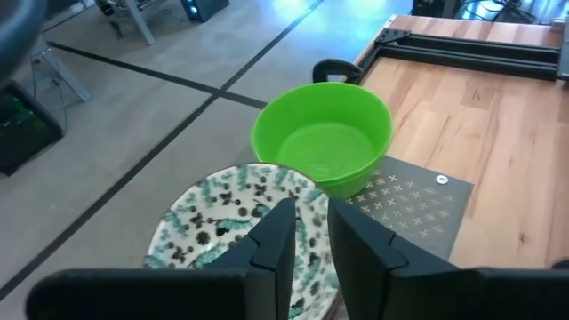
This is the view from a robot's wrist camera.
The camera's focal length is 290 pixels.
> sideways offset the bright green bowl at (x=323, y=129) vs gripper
right: 2.8 centimeters
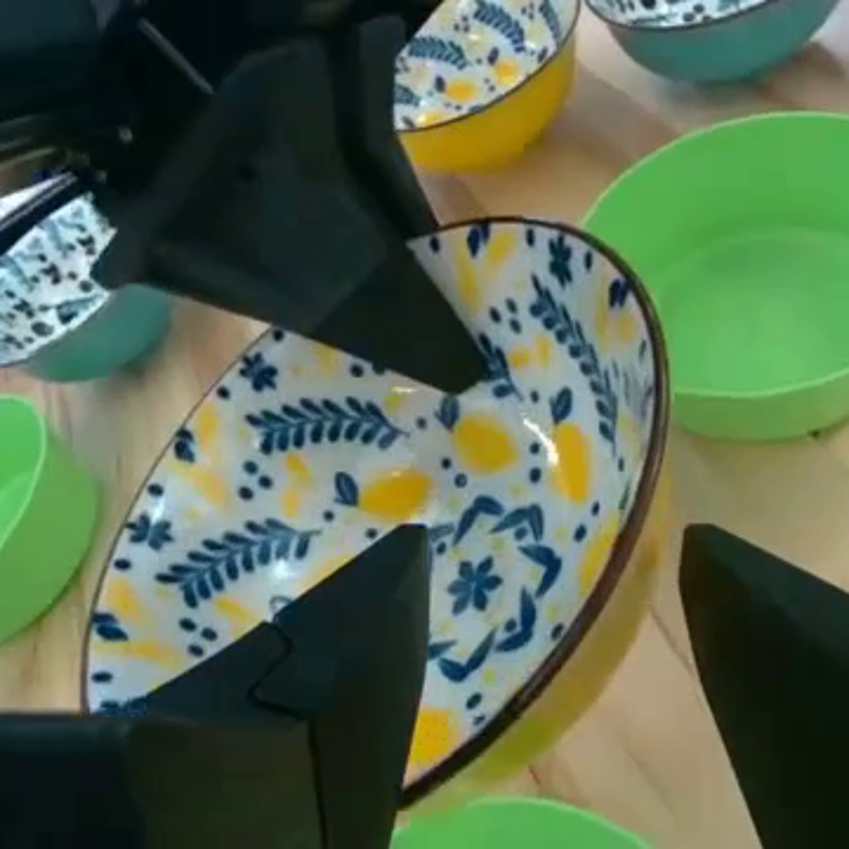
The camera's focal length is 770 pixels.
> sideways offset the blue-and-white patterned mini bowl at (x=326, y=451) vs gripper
left: 5.0 centimeters
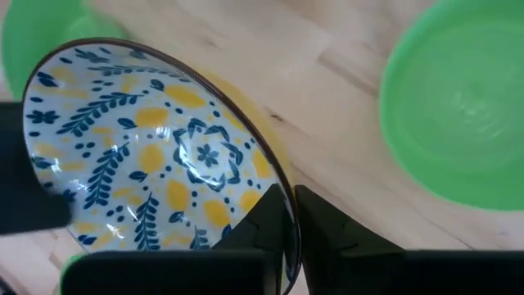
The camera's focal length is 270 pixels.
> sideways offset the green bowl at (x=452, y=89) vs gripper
right: 11.4 centimeters
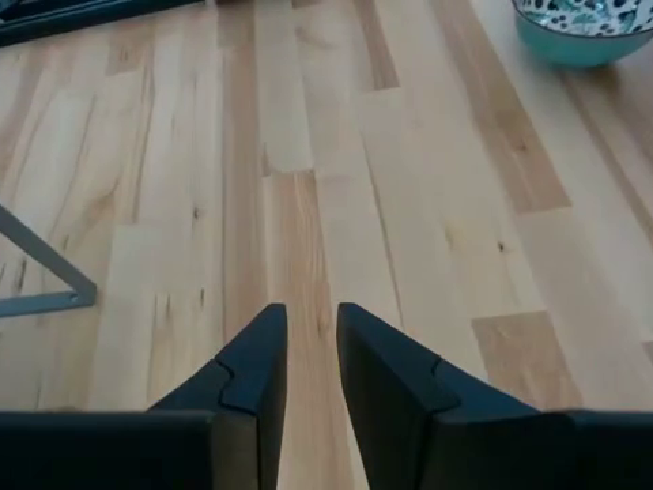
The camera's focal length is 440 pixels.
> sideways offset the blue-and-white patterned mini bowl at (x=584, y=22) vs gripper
right: 25.6 centimeters
